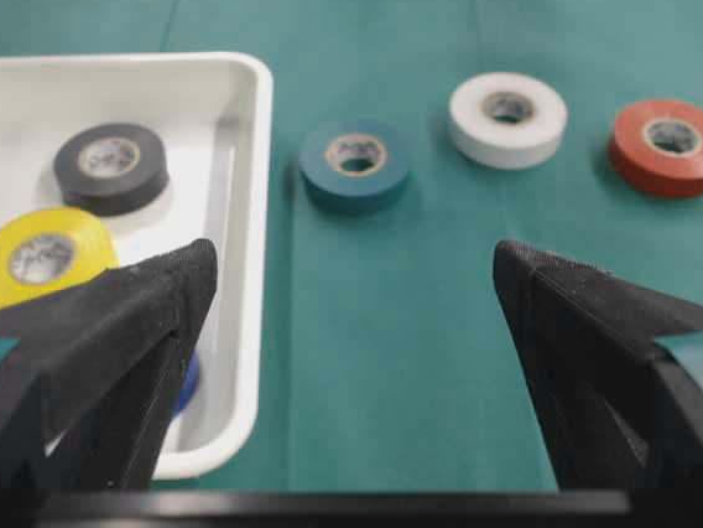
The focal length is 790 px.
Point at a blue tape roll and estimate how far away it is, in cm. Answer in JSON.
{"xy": [353, 161], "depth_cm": 51.4}
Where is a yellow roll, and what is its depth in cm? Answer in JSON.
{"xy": [45, 252], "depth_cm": 44.2}
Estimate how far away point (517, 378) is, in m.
0.41
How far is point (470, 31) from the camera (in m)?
0.61
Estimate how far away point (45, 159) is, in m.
0.51
